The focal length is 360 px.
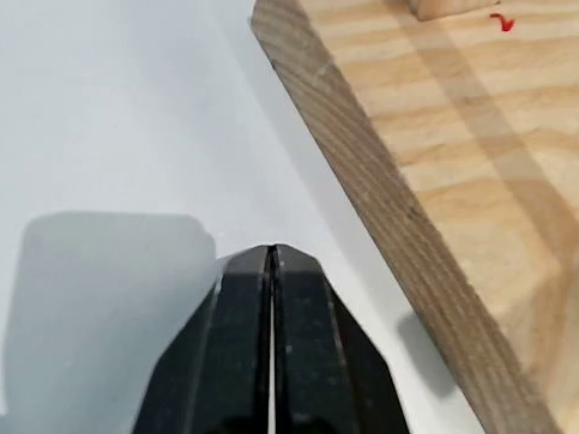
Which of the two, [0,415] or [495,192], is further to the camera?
[495,192]

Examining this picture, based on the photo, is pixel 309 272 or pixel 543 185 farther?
pixel 543 185

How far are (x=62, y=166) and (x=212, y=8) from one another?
0.081 metres

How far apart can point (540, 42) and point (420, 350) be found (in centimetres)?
11.1

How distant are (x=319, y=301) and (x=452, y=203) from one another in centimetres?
4.9

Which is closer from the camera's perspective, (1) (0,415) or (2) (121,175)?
(1) (0,415)

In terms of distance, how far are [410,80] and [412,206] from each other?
0.040 m

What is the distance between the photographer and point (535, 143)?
111mm

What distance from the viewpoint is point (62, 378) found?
82mm

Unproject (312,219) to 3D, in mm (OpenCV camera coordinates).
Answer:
(7, 1, 114)

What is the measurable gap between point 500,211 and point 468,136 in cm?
2.4

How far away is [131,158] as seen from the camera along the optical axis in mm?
107

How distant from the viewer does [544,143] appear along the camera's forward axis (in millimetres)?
112

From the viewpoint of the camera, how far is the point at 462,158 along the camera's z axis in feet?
0.340

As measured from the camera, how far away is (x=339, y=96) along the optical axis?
0.112 meters

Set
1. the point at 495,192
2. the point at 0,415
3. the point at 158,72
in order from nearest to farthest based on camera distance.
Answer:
the point at 0,415
the point at 495,192
the point at 158,72

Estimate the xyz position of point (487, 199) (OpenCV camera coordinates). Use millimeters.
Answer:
(52, -4, 100)

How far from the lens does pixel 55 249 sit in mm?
92

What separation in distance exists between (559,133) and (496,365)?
0.237 ft

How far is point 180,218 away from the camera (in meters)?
0.104

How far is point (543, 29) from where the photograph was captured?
0.133 meters

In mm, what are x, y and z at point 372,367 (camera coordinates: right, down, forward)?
(14, 26, 61)

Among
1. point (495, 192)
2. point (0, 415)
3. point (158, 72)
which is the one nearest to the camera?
point (0, 415)
